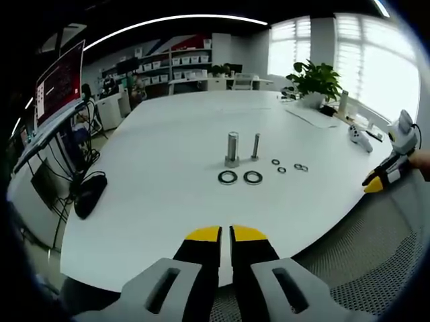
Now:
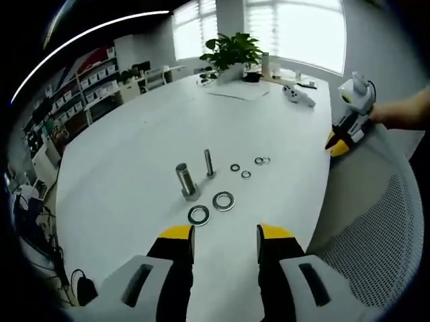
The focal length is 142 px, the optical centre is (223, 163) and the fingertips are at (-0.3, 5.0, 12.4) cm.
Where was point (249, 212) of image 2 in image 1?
[269, 194]
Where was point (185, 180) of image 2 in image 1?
[232, 145]
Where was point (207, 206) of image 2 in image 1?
[238, 175]
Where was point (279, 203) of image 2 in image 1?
[297, 202]
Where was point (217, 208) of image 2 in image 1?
[245, 180]
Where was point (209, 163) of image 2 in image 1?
[256, 147]
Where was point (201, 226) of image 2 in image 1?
[226, 185]
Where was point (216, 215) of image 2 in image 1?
[241, 183]
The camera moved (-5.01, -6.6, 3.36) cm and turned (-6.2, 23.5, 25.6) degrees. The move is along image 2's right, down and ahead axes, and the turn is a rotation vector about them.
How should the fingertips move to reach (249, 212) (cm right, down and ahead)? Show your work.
Same point in image 1: (269, 194)
Lens distortion: small
Corrected for the turn = (269, 194) rotated by (6.2, -23.5, -25.6) degrees = (216, 168)
Shift in y = 168 - 212 = -44 px
Pixels from centre = 168 - 163 = 5 px
Depth = (focal length · move down - pixels from centre · move ahead) / shift = (142 · (-6.6) - 5 · 3.36) / (-44) = (-937.2 - 16.8) / (-44) = -954 / (-44) = 21.7 cm
Right of the camera ≈ 4.3 cm
Down from the camera ≈ 7.9 cm
Offset = (right, down, depth) - fingertips = (4.3, 7.9, 21.7) - (-0.3, 5.0, 12.4) = (4.6, 2.9, 9.3) cm
Between the fingers? no
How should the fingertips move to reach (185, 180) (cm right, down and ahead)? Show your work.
Same point in image 1: (232, 145)
Lens distortion: small
Corrected for the turn = (232, 145) rotated by (6.2, -23.5, -25.6) degrees = (160, 139)
Shift in y = 139 - 180 = -41 px
Pixels from centre = 139 - 163 = -24 px
Depth = (focal length · move down - pixels from centre · move ahead) / shift = (142 · (-6.6) - (-24) · 3.36) / (-41) = (-937.2 - (-80.64)) / (-41) = -856.56 / (-41) = 20.9 cm
Right of the camera ≈ -5.7 cm
Down from the camera ≈ 2.7 cm
Offset = (right, down, depth) - fingertips = (-5.7, 2.7, 20.9) - (-0.3, 5.0, 12.4) = (-5.4, -2.3, 8.5) cm
Between the fingers? no
